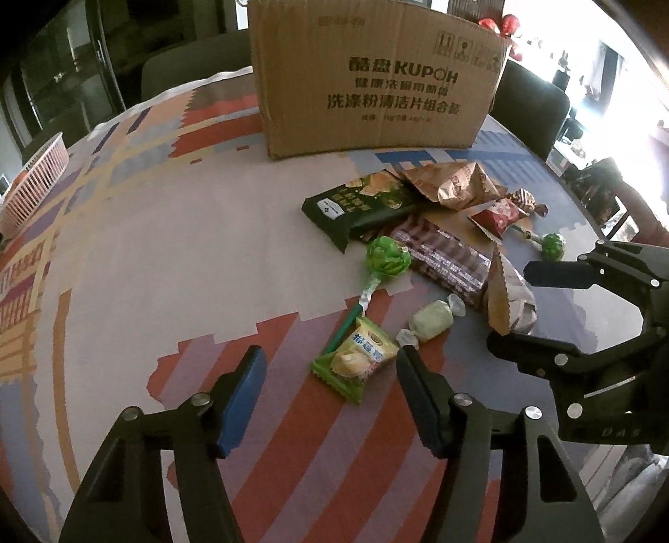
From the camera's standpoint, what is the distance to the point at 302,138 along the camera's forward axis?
19.5cm

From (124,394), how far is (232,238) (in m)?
0.132

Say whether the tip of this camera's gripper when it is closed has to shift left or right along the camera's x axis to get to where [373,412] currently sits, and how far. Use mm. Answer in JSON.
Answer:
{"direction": "right", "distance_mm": 22}

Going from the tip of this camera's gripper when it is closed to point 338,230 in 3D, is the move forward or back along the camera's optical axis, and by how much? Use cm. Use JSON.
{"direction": "forward", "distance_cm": 2.6}

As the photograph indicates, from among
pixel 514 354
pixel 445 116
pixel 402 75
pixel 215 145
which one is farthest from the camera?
pixel 215 145

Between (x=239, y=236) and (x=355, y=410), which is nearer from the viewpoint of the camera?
(x=355, y=410)

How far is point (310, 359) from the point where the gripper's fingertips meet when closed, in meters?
0.012

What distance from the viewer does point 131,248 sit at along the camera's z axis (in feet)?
0.537

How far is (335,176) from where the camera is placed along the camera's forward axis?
0.664 ft

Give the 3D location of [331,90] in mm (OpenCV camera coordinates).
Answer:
(0, -151, 159)

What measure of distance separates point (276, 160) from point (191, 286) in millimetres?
137

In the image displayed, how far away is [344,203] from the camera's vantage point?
0.166 m

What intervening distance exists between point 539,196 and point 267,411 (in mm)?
341

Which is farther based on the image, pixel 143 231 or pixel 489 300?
pixel 143 231

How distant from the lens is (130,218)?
180mm

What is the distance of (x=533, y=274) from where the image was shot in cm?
14.0

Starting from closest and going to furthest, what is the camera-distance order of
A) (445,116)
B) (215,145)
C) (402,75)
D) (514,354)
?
(514,354) → (402,75) → (445,116) → (215,145)

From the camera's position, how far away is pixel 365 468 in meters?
0.104

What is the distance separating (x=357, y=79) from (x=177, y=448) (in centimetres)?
23.8

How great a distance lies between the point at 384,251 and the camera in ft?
0.459

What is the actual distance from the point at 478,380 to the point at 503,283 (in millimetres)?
59

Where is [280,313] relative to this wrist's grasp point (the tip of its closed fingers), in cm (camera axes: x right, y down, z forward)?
(-2.9, -1.8, 1.3)

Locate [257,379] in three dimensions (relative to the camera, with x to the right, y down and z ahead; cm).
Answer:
(-3.1, 4.1, 10.1)

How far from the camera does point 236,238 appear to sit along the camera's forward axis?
16.8 centimetres

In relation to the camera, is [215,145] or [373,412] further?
[215,145]

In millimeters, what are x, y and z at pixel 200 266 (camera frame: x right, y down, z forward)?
(-88, -12, 157)

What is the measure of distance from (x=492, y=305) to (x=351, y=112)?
0.183 metres
